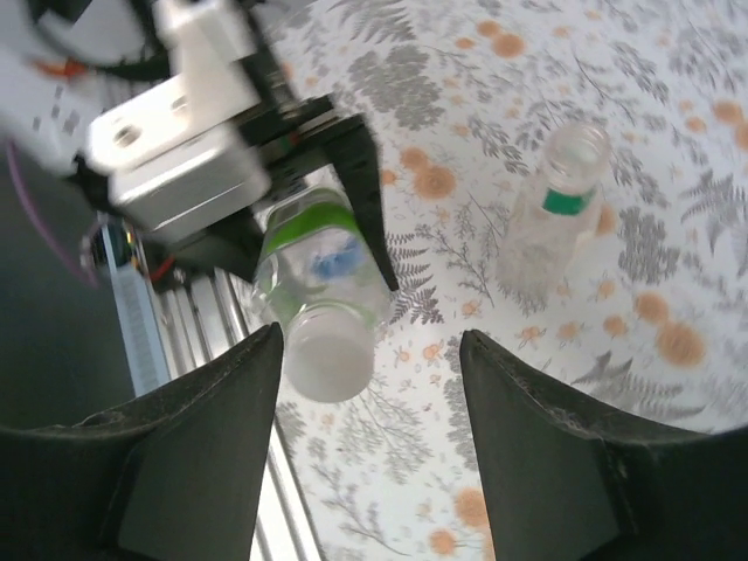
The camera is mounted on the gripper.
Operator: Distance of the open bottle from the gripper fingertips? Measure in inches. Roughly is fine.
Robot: 9
